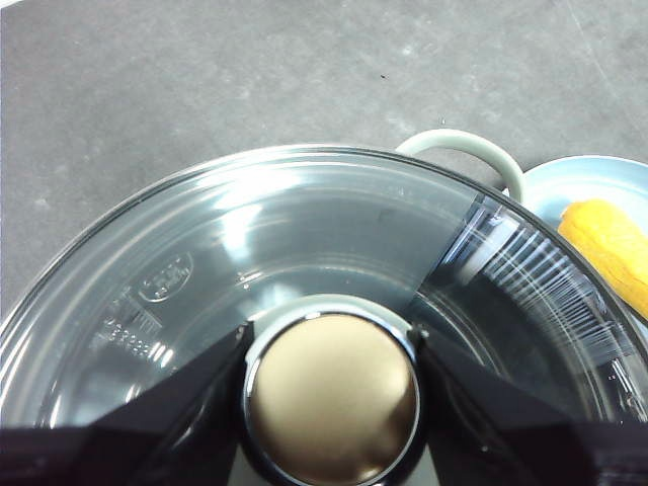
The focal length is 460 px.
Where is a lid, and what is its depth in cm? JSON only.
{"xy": [250, 232], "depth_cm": 20.8}
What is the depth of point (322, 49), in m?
0.427
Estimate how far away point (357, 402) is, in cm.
9.7
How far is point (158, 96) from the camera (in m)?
0.398
